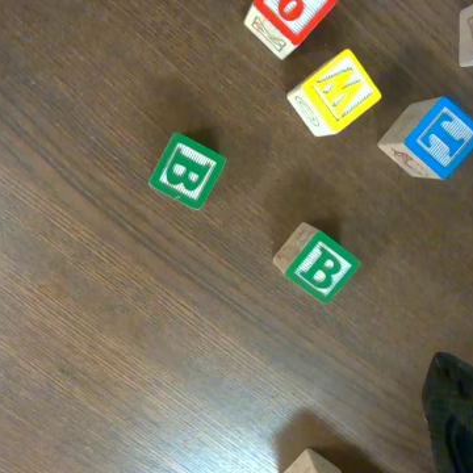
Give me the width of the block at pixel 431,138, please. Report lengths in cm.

about 4.0 centimetres

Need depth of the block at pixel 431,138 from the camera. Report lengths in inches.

about 8.4 inches

